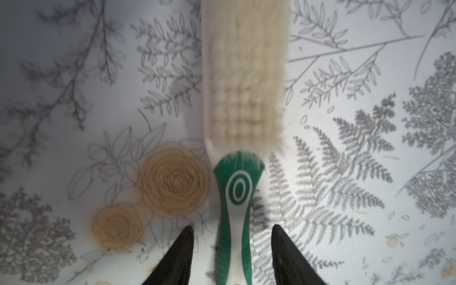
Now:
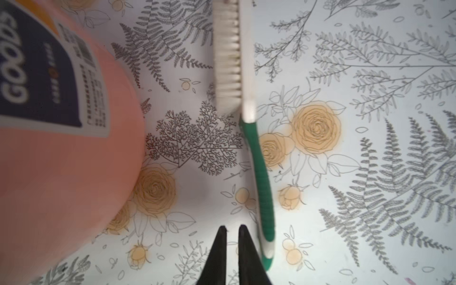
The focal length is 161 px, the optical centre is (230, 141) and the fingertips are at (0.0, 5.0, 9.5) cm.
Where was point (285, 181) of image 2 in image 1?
[154, 257]
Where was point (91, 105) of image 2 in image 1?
out of view
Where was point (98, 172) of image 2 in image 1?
out of view
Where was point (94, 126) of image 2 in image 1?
out of view
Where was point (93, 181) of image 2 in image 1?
out of view
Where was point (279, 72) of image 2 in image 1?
[88, 109]
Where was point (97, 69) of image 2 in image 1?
out of view
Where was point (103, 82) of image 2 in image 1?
out of view
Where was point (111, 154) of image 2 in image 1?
out of view
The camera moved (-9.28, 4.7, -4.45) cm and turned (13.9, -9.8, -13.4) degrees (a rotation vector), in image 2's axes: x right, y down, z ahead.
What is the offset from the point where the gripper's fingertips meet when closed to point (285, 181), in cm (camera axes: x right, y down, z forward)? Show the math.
In image 1: (154, 257)
Lens distortion: small
With the camera's turn undone = (154, 257) rotated by (-13.9, 9.8, 13.4) degrees = (141, 292)
Disparity in x = 141 − 285 = -144 px
Pixels from centre = 141 − 230 = -89 px
Depth = (focal length × move right − pixels from centre × move ahead) ÷ disparity = (161 × (-9.28) − (-89) × (-4.45)) ÷ (-144) = (-1494.08 − 396.05) ÷ (-144) = -1890.13 ÷ (-144) = 13.1 cm
Right of the camera ≈ 4.5 cm
Down from the camera ≈ 3.1 cm
Offset = (right, down, depth) − fingertips = (4.5, 3.1, 13.1) − (0.0, 5.0, 9.5) = (4.5, -1.9, 3.6) cm
Between the fingers? no
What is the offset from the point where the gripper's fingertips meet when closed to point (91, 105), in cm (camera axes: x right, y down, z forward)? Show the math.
In image 1: out of view, so can't triangulate
Depth ≈ 7.6 cm
Right of the camera = (x − centre x) × depth ÷ focal length = (91 − 230) × 7.6 ÷ 161 = -6.6 cm
Down from the camera = (y − centre y) × depth ÷ focal length = (105 − 141) × 7.6 ÷ 161 = -1.7 cm
Offset = (right, down, depth) − fingertips = (-6.6, -1.7, 7.6) − (0.0, 5.0, 9.5) = (-6.6, -6.7, -1.9) cm
Between the fingers? no
